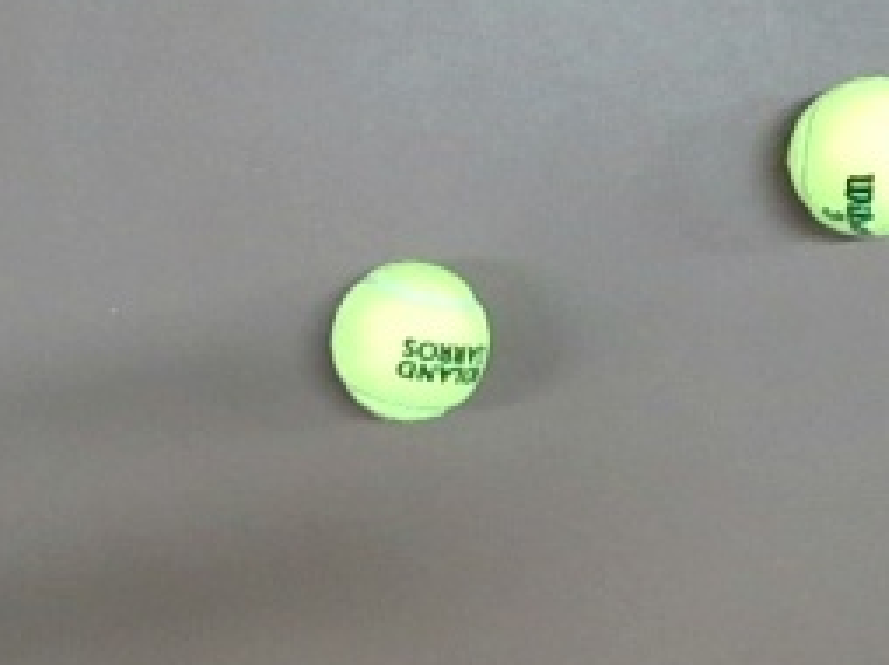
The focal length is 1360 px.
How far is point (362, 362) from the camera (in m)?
0.573
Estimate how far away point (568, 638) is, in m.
0.645
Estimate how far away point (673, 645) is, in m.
0.645
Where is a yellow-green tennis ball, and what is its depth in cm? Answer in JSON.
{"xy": [407, 344], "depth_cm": 56.5}
